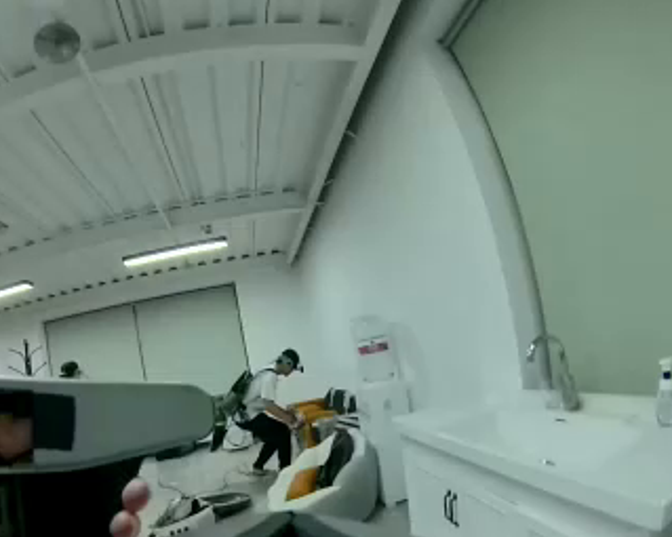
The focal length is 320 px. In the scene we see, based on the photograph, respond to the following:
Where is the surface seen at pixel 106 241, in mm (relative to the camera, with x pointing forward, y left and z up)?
(2972, 2382, 415)

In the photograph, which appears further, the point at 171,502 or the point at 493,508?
the point at 171,502

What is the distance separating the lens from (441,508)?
2.951 feet

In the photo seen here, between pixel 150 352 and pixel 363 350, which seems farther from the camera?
pixel 150 352

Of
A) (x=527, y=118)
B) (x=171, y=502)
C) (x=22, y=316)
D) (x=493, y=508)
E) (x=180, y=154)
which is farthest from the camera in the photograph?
(x=22, y=316)

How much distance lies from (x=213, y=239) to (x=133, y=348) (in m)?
2.441

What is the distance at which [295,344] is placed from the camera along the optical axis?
15.959ft

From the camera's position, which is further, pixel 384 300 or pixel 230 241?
pixel 230 241

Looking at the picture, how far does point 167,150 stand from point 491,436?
9.492 ft

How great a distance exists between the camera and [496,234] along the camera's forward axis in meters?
1.329

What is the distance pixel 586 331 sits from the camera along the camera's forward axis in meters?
1.049

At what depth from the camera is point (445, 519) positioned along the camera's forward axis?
34.14 inches

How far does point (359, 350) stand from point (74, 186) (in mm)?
2779

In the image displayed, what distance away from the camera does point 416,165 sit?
1.852m

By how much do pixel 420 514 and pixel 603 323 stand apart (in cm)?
103.6

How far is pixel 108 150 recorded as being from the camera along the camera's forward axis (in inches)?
86.04

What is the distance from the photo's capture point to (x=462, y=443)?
77.6cm

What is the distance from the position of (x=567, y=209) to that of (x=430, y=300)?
858mm

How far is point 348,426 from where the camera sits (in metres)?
2.363

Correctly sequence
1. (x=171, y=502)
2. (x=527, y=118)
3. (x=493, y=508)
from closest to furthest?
(x=493, y=508) < (x=527, y=118) < (x=171, y=502)

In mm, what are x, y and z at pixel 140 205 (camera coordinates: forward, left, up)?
(3004, 1953, 736)

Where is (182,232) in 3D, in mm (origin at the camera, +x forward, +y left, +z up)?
(3763, 1863, 508)

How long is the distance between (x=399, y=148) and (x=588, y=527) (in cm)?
201.9
